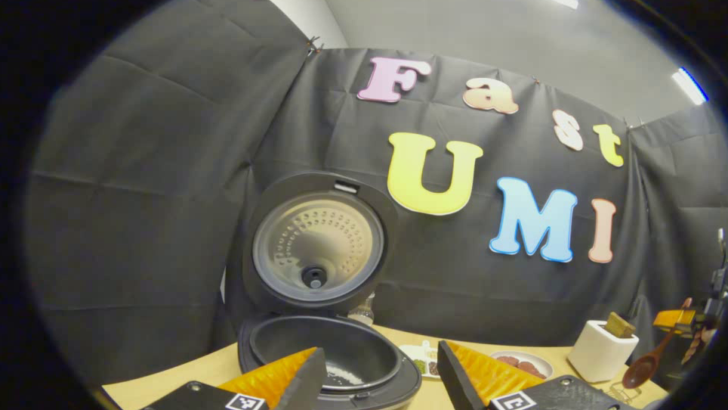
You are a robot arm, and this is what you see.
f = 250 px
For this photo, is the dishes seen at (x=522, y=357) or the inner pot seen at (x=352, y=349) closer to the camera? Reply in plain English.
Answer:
The inner pot is the nearer one.
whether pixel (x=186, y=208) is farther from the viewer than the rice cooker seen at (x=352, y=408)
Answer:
yes
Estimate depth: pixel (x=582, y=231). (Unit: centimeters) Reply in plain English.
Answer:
Somewhere near 67.1 cm.
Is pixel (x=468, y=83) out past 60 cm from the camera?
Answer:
yes
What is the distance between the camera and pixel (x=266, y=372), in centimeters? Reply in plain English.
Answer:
Approximately 8.9 cm.
